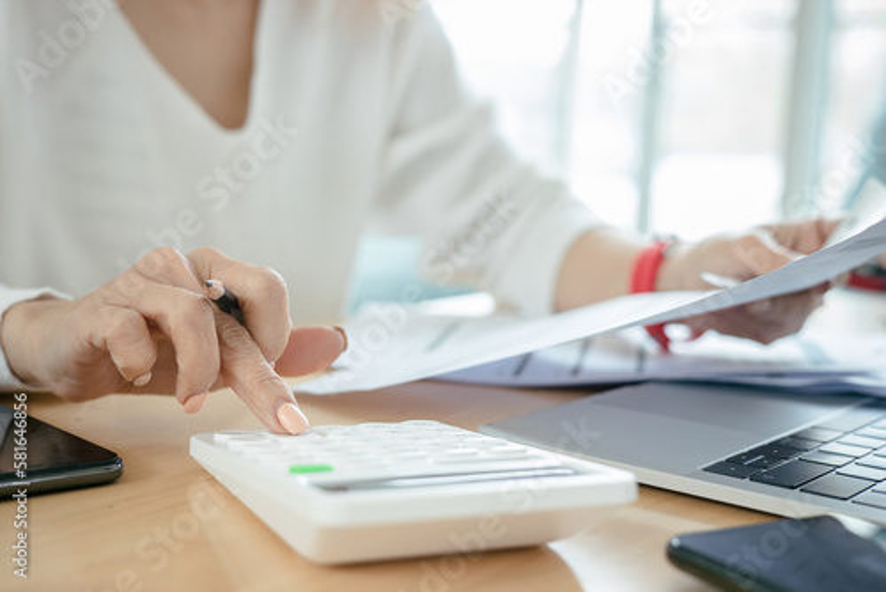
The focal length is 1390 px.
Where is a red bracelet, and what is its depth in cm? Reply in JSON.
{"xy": [649, 282], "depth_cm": 86.7}
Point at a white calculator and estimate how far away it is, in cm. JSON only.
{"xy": [408, 490], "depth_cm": 48.7}
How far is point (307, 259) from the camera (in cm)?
113.0
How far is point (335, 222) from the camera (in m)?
1.140
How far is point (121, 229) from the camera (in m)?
0.998
